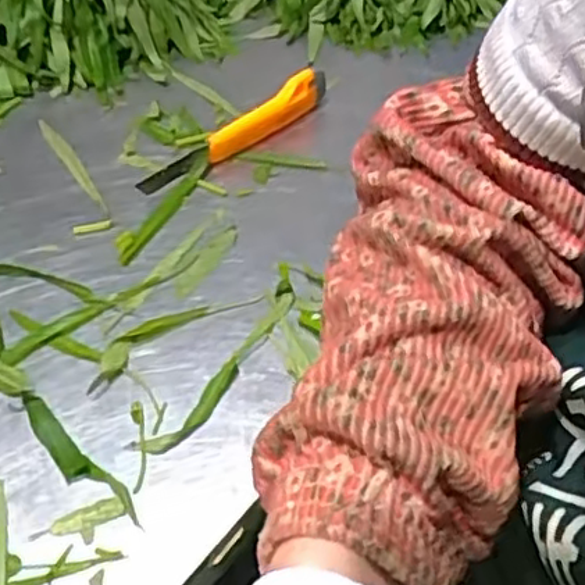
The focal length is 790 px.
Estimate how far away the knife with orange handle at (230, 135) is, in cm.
69.0
